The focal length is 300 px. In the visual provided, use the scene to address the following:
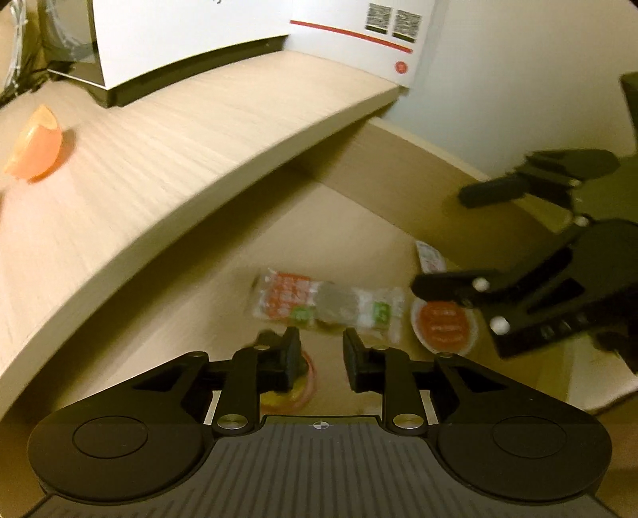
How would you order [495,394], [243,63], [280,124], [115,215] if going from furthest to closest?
[243,63] > [280,124] > [115,215] > [495,394]

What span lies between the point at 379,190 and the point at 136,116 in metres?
0.21

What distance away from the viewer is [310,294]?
0.22 meters

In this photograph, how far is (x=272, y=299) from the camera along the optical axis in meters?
0.21

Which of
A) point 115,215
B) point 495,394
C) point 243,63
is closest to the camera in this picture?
point 495,394

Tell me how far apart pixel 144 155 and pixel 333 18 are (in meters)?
0.23

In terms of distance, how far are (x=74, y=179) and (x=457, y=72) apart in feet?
0.98

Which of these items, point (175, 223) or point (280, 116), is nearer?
point (175, 223)

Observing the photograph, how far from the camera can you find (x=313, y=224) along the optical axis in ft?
0.86

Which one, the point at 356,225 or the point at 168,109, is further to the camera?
the point at 356,225

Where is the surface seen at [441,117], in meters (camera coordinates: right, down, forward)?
(0.113, -0.135, 0.235)

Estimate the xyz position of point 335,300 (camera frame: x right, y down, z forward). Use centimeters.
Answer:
(1.2, 2.9, 21.8)

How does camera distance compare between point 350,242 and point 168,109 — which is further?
point 350,242

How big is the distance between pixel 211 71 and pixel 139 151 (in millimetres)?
128

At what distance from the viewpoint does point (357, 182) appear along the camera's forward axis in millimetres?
272

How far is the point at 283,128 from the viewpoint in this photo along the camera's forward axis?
0.15 metres

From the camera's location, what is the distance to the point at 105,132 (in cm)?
14.2

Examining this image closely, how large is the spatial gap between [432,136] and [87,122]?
30.3cm

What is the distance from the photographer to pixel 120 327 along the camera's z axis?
180mm

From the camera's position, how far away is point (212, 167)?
126 millimetres

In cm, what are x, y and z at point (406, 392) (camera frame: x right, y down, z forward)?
(2.3, 3.5, 7.0)

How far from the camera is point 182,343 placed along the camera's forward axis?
7.21 inches

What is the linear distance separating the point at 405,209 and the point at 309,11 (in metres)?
0.23
